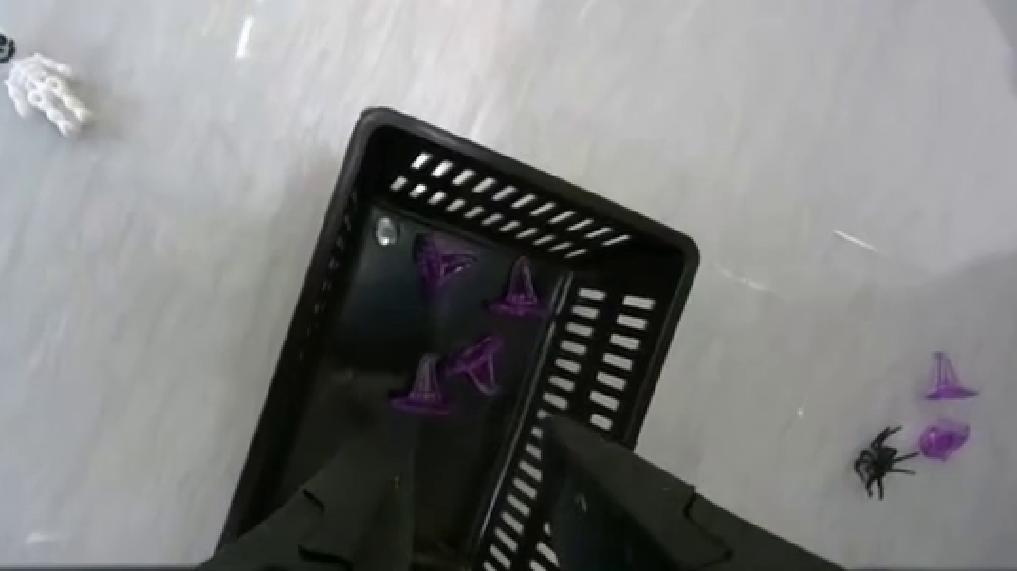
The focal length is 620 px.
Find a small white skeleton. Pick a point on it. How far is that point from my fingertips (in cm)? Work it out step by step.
Where the fingertips would meet: pixel (482, 441), depth: about 11.0 cm
Small white skeleton: pixel (36, 80), depth: about 18.0 cm
Forward = object depth - fingertip depth = 18.0 - 11.0 = 7.0 cm
Right of the fingertips: about -12.5 cm
Down from the fingertips: about -9.4 cm
Total distance = sqrt(forward^2 + right^2 + down^2) = sqrt(7.0^2 + (-12.5)^2 + (-9.4)^2) = 17.1 cm
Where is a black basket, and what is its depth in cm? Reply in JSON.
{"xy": [425, 179], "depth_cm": 19.2}
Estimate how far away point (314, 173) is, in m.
0.211
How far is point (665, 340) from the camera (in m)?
0.192
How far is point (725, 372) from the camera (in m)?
0.261
